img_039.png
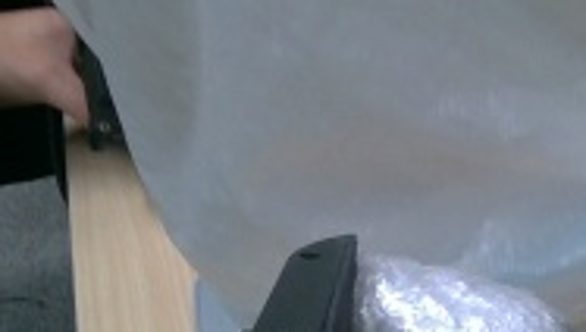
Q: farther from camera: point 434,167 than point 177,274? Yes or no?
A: No.
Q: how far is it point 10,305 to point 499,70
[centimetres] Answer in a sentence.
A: The 3D distance between point 10,305 and point 499,70 comes to 140.6 cm.
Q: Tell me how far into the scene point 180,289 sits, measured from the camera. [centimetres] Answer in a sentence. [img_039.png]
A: The scene depth at point 180,289 is 36.1 cm.
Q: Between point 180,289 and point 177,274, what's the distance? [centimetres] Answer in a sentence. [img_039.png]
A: The straight-line distance between point 180,289 and point 177,274 is 1.2 cm.
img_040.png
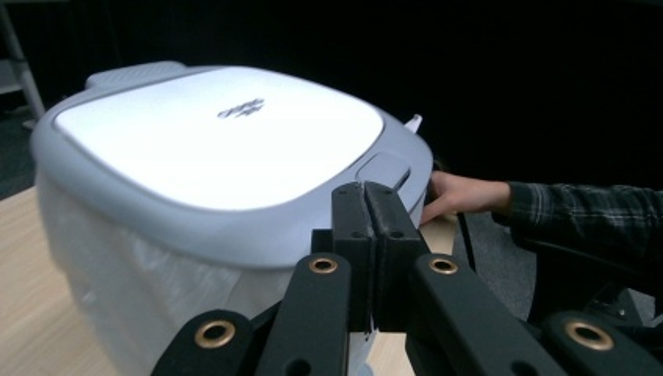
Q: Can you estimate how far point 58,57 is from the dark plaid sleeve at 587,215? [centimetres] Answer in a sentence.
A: From the dark plaid sleeve at 587,215 to point 58,57 it is 232.0 cm.
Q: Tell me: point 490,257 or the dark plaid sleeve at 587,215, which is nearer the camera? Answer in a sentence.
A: For point 490,257 versus the dark plaid sleeve at 587,215, closer to the camera is the dark plaid sleeve at 587,215.
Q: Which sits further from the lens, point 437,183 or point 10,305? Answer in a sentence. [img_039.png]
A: For point 10,305 versus point 437,183, the deeper object is point 10,305.
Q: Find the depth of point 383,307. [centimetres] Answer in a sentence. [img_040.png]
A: Along the camera's viewing axis, point 383,307 is 8.3 cm out.
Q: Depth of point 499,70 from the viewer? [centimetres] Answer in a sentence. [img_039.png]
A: The distance between the lens and point 499,70 is 13.7 cm.
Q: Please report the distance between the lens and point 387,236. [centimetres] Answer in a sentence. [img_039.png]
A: The range from the camera to point 387,236 is 16.1 cm.
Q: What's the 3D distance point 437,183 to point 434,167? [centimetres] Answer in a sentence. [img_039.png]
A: The distance of point 437,183 from point 434,167 is about 0.4 cm.
